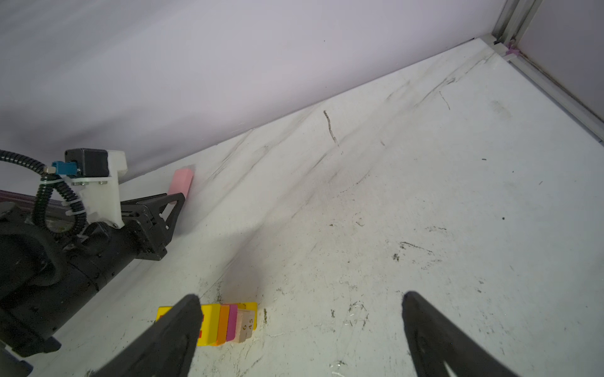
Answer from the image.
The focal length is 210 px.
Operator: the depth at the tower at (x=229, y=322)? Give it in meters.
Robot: 0.201 m, roughly.
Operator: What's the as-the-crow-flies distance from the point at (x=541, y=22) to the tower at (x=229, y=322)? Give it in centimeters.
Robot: The distance is about 57.5 cm.
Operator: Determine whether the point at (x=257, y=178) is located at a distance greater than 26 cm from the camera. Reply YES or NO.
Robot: YES
